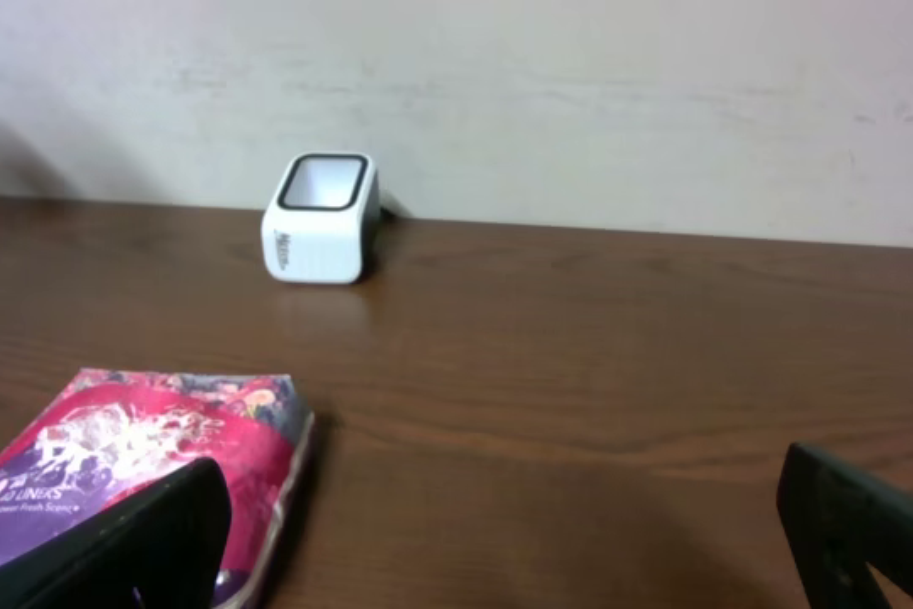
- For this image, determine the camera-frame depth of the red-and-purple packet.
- The camera's distance to the red-and-purple packet comes out to 25.5 centimeters.
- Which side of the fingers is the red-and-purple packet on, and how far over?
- The sideways correction needed to align the end effector with the red-and-purple packet is 17.0 centimeters to the left.
